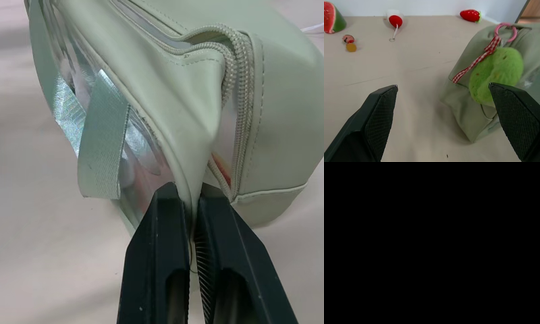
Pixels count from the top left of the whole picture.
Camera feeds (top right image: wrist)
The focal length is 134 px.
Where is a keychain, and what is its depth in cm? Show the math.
Position in the image: (495, 76)
Edge pixels: (483, 54), (517, 82)
Size in pixels = sqrt((517 - 483)^2 + (82 - 54)^2) = 44 px
Real size: about 4.4 cm
Depth = focal length * real size / size in pixels = 134 * 4.4 / 44 = 13.4 cm
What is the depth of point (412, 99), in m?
0.245
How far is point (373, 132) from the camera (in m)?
0.063
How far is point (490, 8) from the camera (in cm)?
85.5
